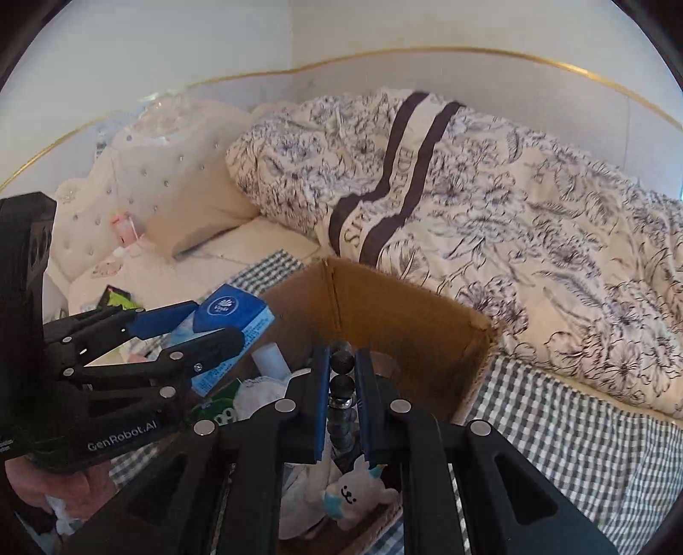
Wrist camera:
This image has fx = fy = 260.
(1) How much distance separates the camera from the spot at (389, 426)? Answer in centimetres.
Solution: 6.9 centimetres.
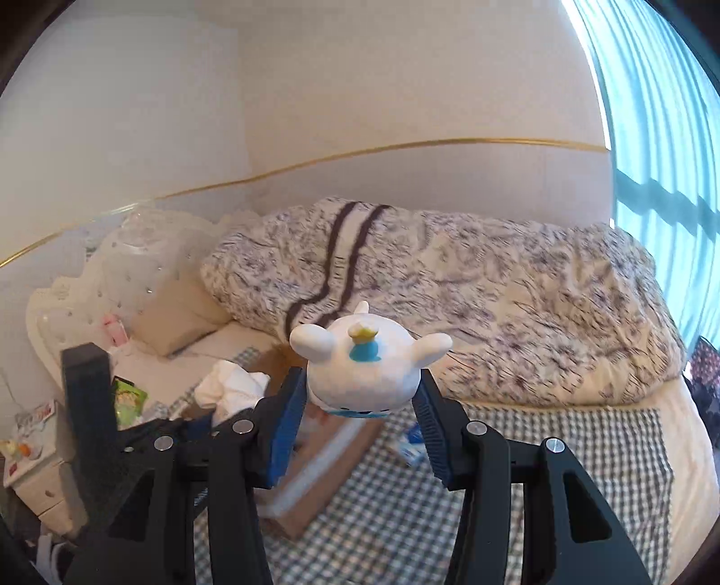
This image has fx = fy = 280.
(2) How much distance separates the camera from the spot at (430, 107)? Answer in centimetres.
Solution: 101.2 centimetres.
